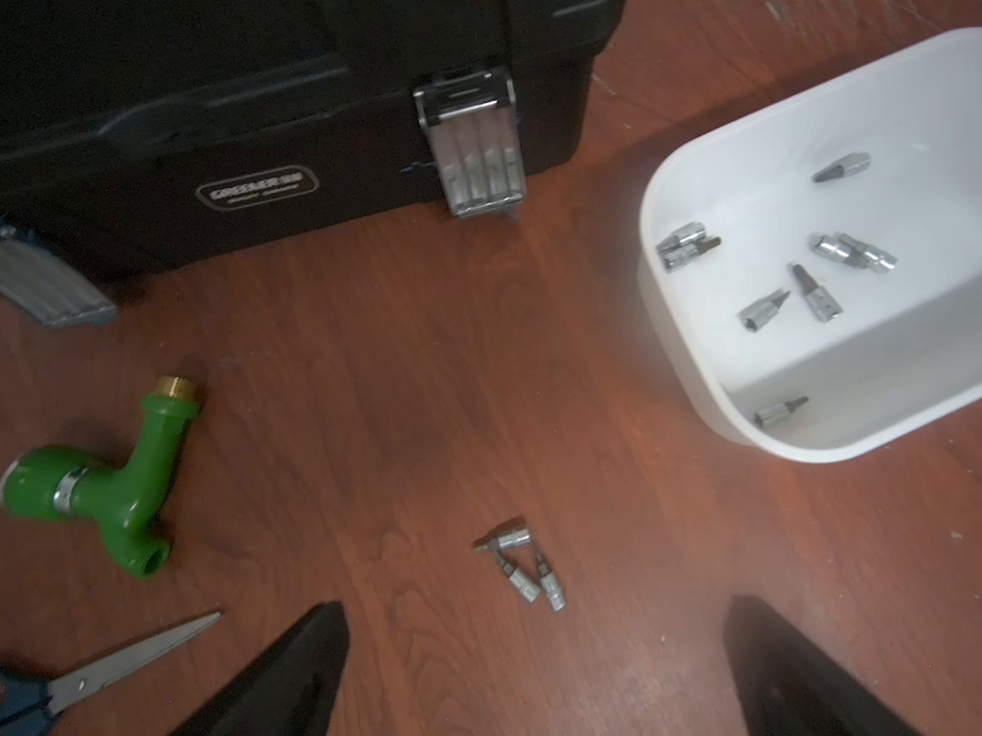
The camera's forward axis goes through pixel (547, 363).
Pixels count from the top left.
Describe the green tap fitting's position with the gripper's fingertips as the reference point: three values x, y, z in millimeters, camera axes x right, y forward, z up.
(-263, 130, -3)

